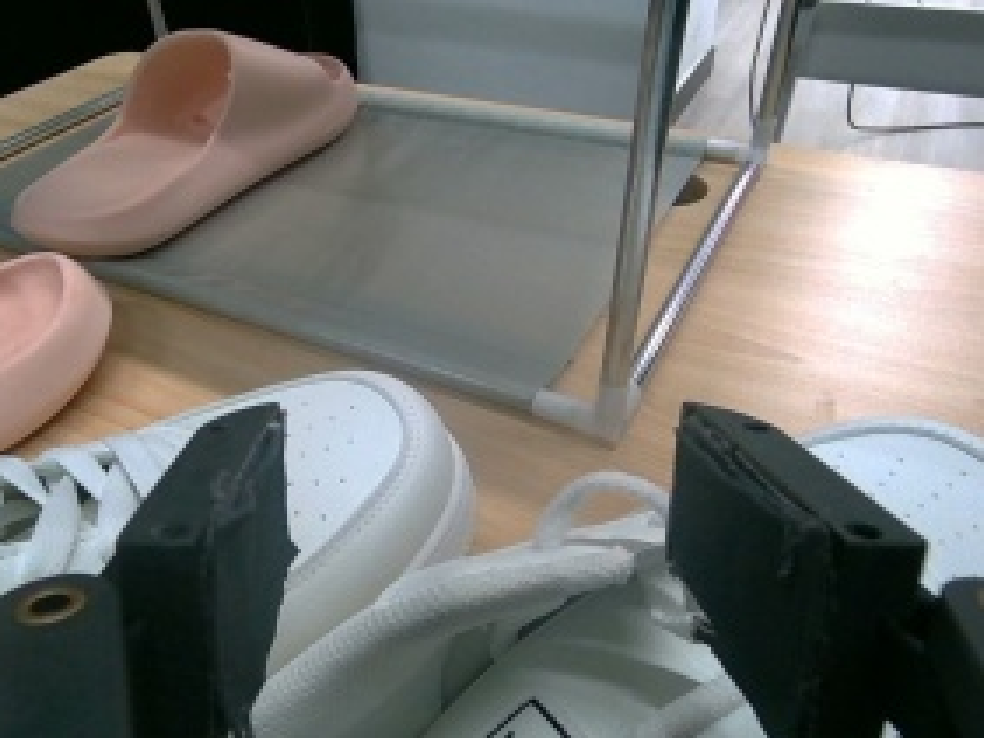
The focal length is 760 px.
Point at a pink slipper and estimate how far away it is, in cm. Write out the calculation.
Pixel: (239, 106)
Endpoints: (15, 229), (300, 57)
Size in pixels = sqrt((300 - 15)**2 + (229 - 57)**2) = 333 px
Actual size ~ 19.8 cm
Distance from the camera = focal length * actual size / size in pixels = 760 * 19.8 / 333 = 45.2 cm
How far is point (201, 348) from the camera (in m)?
0.35
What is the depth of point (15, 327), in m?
0.32
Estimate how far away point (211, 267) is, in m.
0.40
